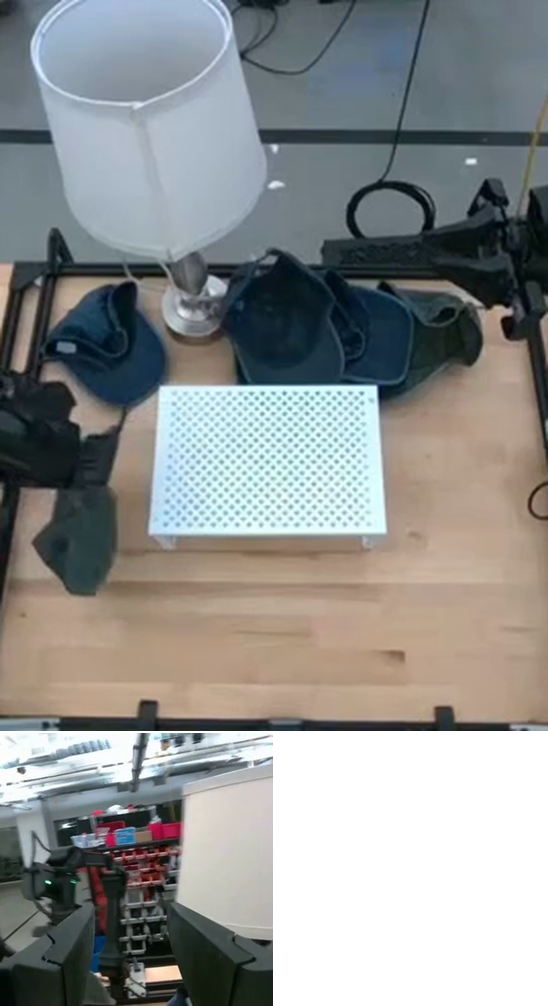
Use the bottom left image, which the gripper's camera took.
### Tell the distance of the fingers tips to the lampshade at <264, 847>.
Approx. 0.251 m

